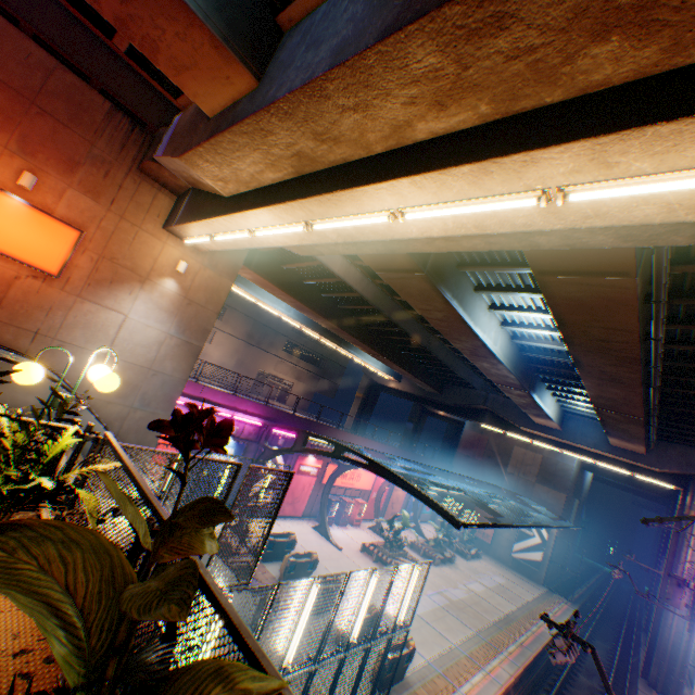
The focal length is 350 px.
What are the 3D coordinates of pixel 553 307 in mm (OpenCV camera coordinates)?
(6061, -1167, 10234)

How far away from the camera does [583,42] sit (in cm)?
337

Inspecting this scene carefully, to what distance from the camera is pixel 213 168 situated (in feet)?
27.5

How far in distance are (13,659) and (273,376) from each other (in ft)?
149

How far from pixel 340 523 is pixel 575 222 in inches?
1113

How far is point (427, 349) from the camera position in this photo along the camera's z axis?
26953 mm

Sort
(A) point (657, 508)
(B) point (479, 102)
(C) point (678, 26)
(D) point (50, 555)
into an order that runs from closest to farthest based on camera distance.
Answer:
(D) point (50, 555), (C) point (678, 26), (B) point (479, 102), (A) point (657, 508)

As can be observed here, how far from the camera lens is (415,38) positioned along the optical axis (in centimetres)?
390

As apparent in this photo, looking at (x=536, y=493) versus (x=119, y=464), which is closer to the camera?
(x=119, y=464)

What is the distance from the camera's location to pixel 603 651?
27.5 metres

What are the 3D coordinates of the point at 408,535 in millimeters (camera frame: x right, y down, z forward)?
(5755, 17672, 32594)

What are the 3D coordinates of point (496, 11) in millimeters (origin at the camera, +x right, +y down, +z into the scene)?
(1457, -3279, 3391)

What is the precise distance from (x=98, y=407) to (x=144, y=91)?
10.9m

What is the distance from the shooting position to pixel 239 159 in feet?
24.8

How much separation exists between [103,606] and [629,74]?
18.4 feet

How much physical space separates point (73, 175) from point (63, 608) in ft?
44.8

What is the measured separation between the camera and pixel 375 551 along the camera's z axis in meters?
23.8

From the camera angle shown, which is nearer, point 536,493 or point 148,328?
point 148,328

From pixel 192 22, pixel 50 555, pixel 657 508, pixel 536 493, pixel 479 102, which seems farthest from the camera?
pixel 657 508

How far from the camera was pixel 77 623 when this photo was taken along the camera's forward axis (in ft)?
3.59

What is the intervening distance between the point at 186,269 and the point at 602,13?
43.9 ft

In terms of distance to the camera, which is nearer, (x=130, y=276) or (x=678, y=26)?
(x=678, y=26)

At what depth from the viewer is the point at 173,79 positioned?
23.8ft
